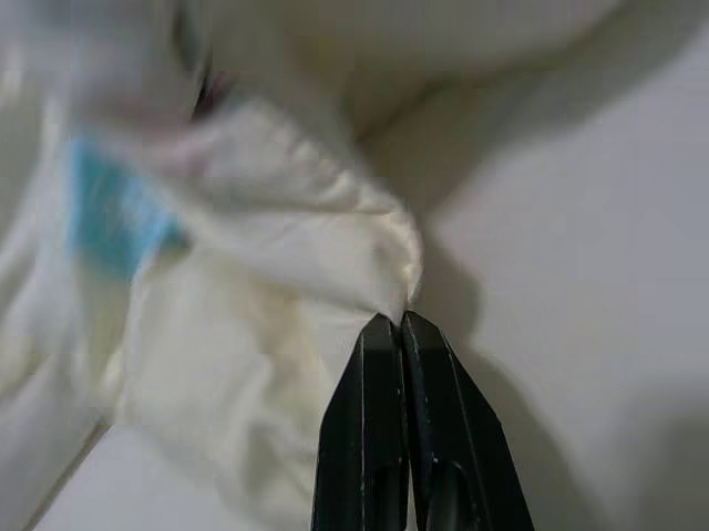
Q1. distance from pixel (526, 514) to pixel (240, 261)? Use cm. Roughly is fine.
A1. 9 cm.

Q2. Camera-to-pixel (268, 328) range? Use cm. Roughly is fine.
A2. 13 cm.

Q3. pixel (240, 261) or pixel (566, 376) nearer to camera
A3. Pixel (566, 376).

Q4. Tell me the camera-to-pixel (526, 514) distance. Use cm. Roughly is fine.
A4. 6 cm.

